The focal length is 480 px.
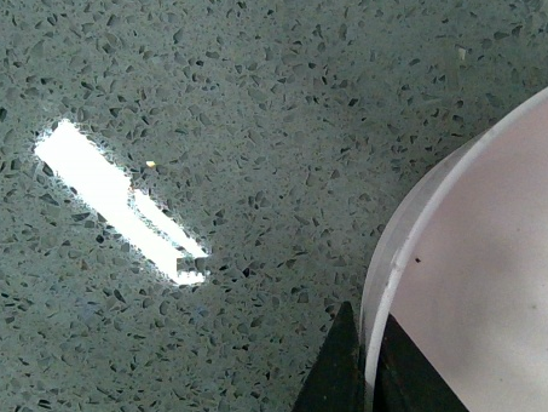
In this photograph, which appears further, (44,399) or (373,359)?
(44,399)

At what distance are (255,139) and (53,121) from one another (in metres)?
0.049

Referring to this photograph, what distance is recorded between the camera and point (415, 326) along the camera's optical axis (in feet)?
0.416

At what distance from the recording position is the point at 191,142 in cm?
12.3

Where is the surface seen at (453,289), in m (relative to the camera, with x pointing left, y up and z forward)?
(-0.049, -0.023, 0.128)

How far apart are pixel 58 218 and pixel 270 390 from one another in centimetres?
7.1

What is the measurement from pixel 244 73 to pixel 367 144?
0.036 meters

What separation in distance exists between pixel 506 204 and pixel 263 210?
0.065 m

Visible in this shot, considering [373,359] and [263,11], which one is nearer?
[373,359]

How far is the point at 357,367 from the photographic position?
7.7 cm

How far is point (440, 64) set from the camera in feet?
0.403

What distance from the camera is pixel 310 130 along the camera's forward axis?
4.87 inches

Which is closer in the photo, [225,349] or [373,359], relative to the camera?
[373,359]

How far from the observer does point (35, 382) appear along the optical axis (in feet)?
0.419

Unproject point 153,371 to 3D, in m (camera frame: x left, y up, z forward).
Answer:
(0.032, -0.043, 0.129)

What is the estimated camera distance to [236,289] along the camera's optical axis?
0.417ft

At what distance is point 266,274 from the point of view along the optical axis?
0.127m

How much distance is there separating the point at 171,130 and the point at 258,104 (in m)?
0.023

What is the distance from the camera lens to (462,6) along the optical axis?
0.399 feet

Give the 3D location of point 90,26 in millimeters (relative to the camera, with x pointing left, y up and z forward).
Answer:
(44, 43, 119)
